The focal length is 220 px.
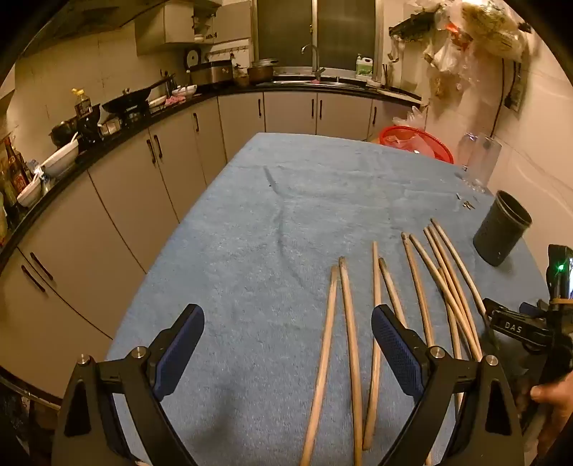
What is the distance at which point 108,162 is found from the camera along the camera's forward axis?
0.61 meters

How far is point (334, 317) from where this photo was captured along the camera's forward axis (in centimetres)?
20.1

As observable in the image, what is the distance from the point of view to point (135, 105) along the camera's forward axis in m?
0.85

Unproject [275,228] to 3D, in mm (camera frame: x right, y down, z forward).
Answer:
(-13, -22, 286)

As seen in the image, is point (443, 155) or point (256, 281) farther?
point (443, 155)

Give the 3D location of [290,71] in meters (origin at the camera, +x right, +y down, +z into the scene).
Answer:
(0.041, -1.589, 1.552)

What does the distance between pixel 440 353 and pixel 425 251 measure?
9.42 inches

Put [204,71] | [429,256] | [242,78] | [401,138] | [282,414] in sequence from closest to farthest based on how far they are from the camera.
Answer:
[282,414]
[429,256]
[401,138]
[204,71]
[242,78]

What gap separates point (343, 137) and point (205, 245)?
4.747ft

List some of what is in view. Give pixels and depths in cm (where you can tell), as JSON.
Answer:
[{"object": "dark perforated holder", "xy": [502, 232]}, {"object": "blue towel", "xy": [251, 223], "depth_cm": 29.4}]

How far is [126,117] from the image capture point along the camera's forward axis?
0.76m

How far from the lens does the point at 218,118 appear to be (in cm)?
138.6

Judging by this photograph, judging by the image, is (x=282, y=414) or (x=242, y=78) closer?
(x=282, y=414)

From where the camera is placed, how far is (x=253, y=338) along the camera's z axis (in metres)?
0.19

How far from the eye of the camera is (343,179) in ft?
1.24

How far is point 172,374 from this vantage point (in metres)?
0.07

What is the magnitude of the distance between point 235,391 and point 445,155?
104.8cm

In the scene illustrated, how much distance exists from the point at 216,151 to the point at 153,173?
0.70 metres
